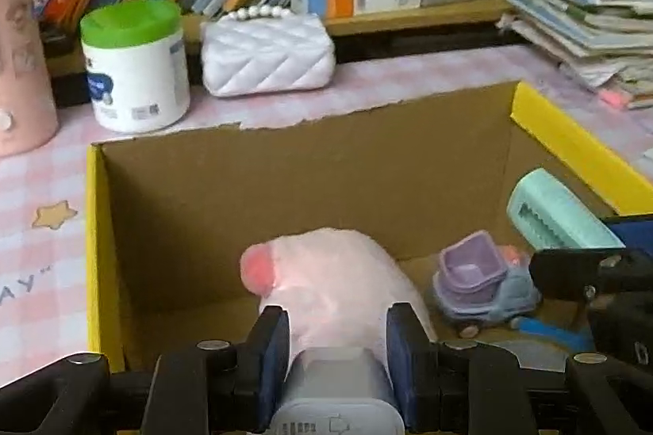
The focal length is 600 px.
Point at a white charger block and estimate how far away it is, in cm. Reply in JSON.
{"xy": [341, 422], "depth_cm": 10.1}
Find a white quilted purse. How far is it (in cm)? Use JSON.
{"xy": [270, 54], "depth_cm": 54.4}
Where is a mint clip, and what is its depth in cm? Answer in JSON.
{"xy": [555, 216], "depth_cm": 20.4}
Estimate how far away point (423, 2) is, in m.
0.697
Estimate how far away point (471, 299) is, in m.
0.316
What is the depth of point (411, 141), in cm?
32.8
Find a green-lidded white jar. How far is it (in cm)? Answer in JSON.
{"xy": [135, 66], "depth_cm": 47.4}
